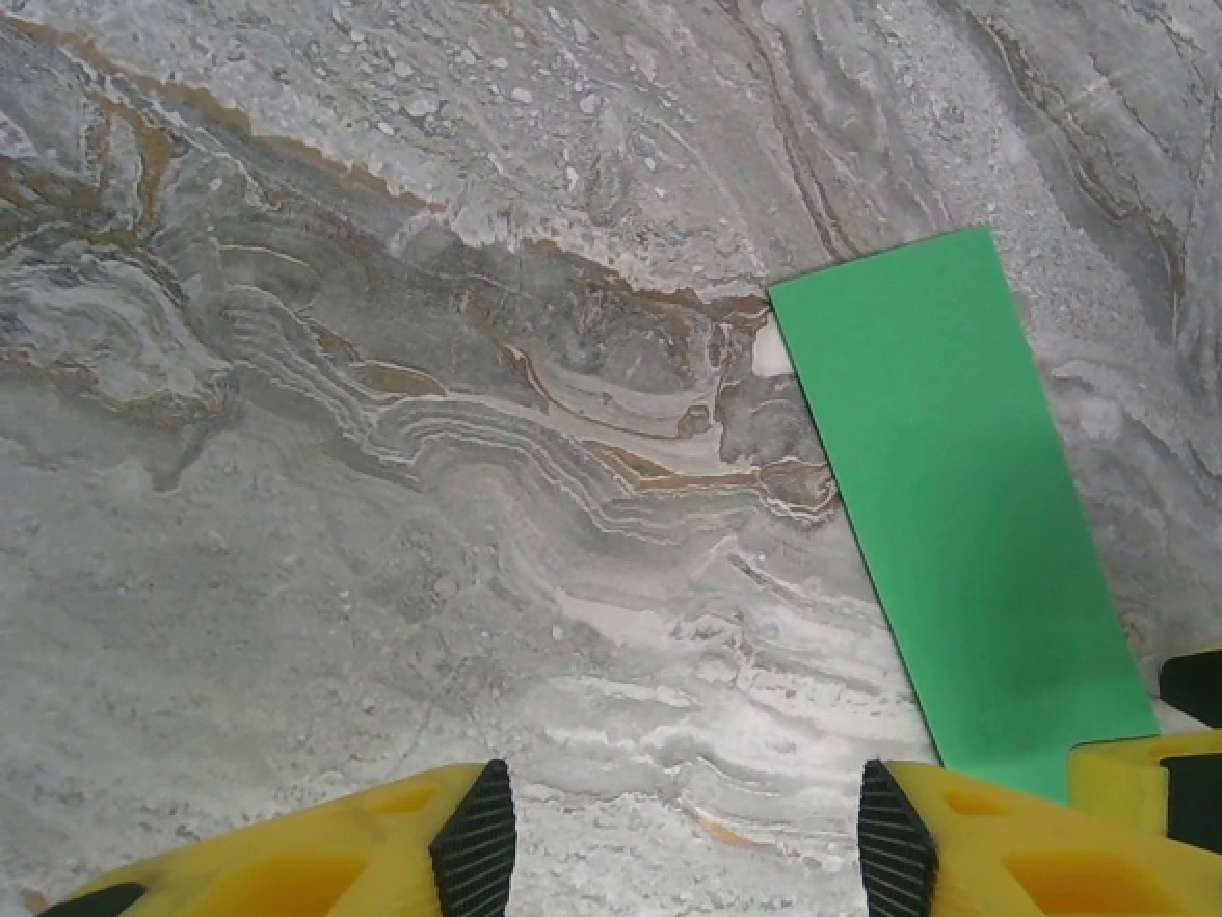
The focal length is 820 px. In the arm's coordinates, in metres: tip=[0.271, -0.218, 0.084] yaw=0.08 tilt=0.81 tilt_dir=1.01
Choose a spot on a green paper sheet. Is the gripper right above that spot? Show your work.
Green paper sheet: pixel (917, 373)
Where the gripper would land: (483, 743)
Error right in the image ≈ 0.117 m
Error up in the image ≈ 0.092 m
Image right, in the arm's axes = (cos(yaw), sin(yaw)) = (cos(0.08), sin(0.08)) = (0.997, 0.080)
Image up, in the arm's axes = (-sin(yaw), cos(yaw)) = (-0.080, 0.997)
Move = error right × image right + error up × image up = 0.117 × (0.997, 0.080) + 0.092 × (-0.080, 0.997) = (0.109, 0.101) m
New position = tip + move = (0.271, -0.218) + (0.109, 0.101) = (0.380, -0.117) m
Distance to move = √(0.109² + 0.101²) = 0.149 m
Lined up (within 0.02 m)? 0.149 ≥ 0.02, so no
